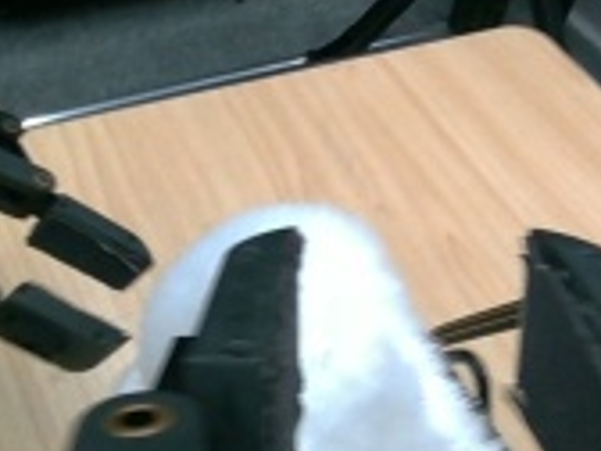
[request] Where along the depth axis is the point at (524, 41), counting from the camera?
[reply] Around 22.3 in.
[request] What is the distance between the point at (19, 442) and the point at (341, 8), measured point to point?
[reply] Around 56.4 in.
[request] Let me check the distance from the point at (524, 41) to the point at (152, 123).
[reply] Around 11.1 in.
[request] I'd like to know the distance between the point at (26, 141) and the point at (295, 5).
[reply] Around 49.6 in.
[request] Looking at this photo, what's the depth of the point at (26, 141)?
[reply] Around 17.8 in.
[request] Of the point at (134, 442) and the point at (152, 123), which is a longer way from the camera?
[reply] The point at (152, 123).
